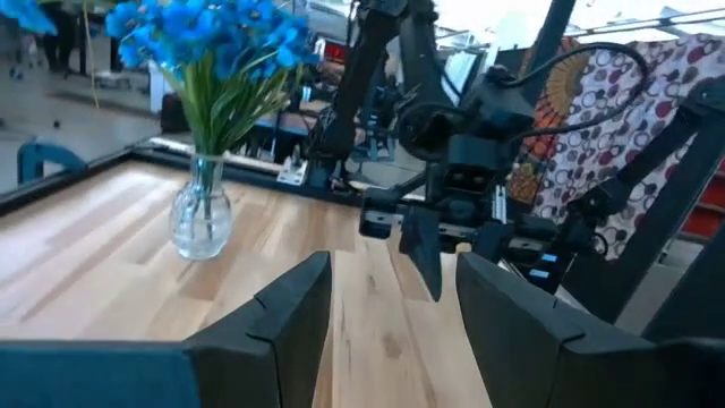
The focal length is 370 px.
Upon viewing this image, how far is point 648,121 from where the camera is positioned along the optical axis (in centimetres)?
255.2

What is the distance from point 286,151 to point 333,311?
137.6 centimetres

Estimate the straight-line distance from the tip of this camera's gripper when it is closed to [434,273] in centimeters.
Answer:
21.8

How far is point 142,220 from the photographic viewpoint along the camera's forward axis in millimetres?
509

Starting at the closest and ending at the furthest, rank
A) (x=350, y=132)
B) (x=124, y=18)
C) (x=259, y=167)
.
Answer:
(x=124, y=18), (x=350, y=132), (x=259, y=167)

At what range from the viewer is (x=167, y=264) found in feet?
1.419

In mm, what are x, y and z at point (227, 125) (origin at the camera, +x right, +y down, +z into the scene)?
(-150, -89, 398)

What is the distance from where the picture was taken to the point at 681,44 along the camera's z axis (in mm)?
2385

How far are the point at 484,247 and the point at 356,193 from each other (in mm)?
456

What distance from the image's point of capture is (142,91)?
15.635 ft

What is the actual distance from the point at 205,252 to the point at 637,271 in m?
2.705

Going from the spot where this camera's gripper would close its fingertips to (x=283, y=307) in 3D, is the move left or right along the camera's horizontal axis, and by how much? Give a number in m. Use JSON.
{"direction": "left", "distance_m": 0.026}

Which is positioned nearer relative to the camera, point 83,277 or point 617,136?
point 83,277

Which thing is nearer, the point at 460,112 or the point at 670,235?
the point at 460,112

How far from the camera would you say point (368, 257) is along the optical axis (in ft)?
1.871

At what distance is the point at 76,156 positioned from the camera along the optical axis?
0.568 m

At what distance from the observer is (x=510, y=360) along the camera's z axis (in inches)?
2.97

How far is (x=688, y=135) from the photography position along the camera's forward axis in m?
0.666

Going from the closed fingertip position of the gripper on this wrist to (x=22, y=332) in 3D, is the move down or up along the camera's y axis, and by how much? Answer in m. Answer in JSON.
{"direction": "down", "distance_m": 0.085}

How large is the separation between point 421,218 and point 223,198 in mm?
247

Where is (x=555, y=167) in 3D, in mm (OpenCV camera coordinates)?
(1796, -378, 3442)

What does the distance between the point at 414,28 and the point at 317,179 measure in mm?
366

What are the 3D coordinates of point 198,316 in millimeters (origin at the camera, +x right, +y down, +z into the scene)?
(-167, 110, 367)

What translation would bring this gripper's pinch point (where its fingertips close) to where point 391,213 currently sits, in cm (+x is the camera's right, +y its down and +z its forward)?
(1.6, -1.3, 25.0)

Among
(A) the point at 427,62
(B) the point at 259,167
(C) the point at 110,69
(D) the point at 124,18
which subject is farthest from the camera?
(C) the point at 110,69

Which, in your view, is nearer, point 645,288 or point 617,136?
point 645,288

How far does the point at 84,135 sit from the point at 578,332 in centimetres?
402.5
